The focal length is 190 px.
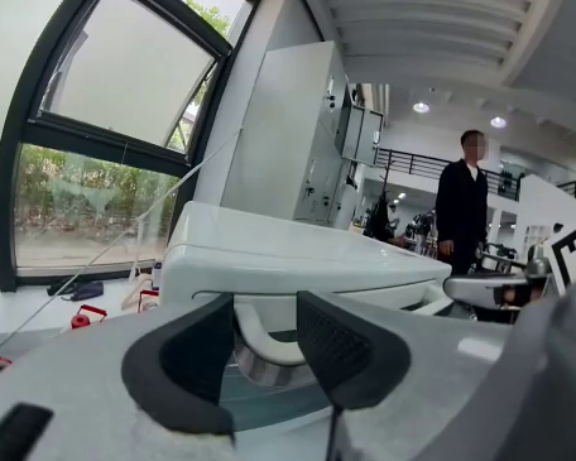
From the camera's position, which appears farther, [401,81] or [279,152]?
[401,81]

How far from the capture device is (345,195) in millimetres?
1566

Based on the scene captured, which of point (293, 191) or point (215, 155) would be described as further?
point (215, 155)

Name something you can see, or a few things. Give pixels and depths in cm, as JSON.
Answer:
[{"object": "curved handle mount", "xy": [263, 337], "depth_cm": 10.4}]

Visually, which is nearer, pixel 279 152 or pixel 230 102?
pixel 279 152

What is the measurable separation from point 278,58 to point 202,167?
0.764 m

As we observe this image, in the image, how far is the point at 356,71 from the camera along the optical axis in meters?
1.710

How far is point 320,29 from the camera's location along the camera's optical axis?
1.224m

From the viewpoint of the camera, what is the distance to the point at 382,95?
4.795m

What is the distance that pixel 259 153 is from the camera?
0.841 metres

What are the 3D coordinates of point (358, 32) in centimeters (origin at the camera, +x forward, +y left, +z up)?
(131.1, -81.1, 200.1)

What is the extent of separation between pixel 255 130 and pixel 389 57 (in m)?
2.066

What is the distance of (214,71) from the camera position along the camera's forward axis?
0.888 metres

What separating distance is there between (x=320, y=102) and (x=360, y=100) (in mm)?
6000

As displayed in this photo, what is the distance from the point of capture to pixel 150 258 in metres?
1.060

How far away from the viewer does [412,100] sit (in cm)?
500.7

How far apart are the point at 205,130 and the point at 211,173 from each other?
0.282 meters

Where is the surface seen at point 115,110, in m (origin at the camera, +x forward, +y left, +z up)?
(0.606, 0.859, 0.578)
